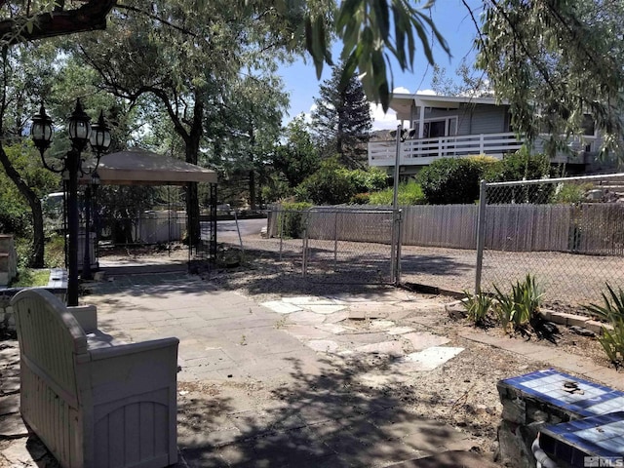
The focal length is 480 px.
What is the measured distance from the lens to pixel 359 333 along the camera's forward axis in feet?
20.0

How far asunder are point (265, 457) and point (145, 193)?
1545cm

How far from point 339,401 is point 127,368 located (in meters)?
1.98

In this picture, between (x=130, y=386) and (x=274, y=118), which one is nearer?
(x=130, y=386)

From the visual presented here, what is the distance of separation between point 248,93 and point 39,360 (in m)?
11.8

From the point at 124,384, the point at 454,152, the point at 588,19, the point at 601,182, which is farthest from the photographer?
the point at 454,152

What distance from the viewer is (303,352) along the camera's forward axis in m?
5.33

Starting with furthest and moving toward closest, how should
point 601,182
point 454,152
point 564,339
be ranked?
point 454,152
point 601,182
point 564,339

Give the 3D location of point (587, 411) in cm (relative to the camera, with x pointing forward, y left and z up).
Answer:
(227, -130, -84)

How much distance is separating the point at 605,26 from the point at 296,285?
6.32 m

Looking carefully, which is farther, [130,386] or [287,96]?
[287,96]

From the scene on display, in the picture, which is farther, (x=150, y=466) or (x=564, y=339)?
(x=564, y=339)

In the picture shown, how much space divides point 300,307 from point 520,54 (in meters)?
4.66

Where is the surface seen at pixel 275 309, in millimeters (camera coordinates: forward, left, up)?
(7492, 571, -1180)

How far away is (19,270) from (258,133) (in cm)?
1175

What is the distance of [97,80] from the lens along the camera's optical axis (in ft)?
48.2

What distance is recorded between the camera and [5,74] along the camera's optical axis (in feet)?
37.1

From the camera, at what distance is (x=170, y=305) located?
788cm

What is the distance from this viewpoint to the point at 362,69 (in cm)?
161

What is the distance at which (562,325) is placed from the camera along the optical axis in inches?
222

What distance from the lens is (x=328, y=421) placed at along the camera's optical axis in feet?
11.9

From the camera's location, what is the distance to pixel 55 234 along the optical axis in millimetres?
14711

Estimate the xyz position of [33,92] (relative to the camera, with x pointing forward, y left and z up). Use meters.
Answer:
(16.03, 9.30, 4.74)
